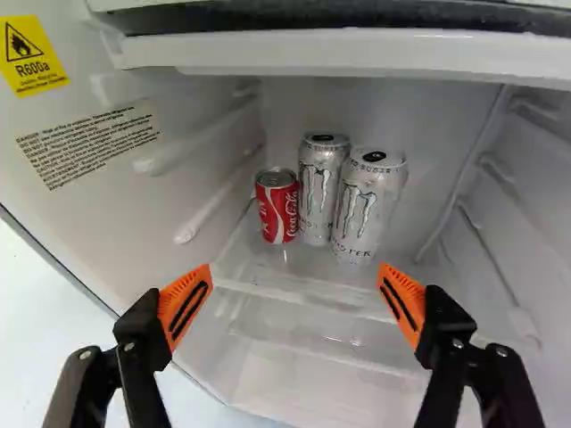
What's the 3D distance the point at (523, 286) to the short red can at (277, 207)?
Best guess: 31.3 centimeters.
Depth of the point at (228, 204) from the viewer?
It's about 32.0 centimeters away.
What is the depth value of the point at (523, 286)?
I'd say 24.7 centimeters.
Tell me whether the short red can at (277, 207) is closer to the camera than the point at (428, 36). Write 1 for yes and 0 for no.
0
